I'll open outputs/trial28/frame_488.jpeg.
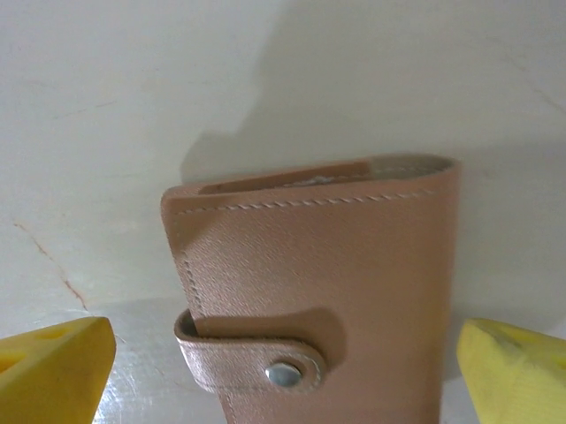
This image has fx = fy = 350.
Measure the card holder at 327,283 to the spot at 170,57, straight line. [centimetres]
about 6.7 cm
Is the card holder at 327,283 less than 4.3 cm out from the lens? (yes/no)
no
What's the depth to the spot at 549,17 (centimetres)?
about 7.7 cm
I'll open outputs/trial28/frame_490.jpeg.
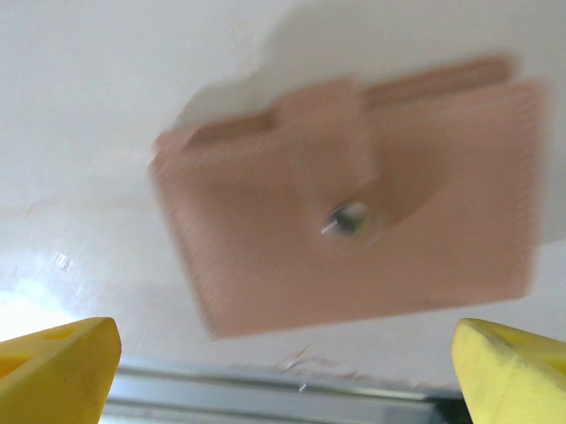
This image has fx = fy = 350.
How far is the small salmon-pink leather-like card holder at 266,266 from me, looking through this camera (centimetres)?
about 10.7 cm
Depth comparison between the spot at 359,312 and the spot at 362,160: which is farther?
the spot at 359,312
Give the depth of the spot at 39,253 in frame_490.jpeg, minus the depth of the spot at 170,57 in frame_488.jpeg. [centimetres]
5.4 cm
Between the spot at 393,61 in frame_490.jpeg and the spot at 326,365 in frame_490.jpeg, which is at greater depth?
the spot at 326,365 in frame_490.jpeg
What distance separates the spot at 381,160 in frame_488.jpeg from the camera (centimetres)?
about 9.3 cm
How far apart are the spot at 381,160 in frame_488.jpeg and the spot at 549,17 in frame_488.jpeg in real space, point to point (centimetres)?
about 4.7 cm
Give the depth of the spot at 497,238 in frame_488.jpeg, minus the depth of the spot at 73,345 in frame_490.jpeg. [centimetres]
2.6 cm
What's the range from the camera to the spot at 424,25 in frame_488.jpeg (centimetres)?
about 7.8 cm
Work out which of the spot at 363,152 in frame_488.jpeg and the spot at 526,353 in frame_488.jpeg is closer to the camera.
the spot at 526,353 in frame_488.jpeg
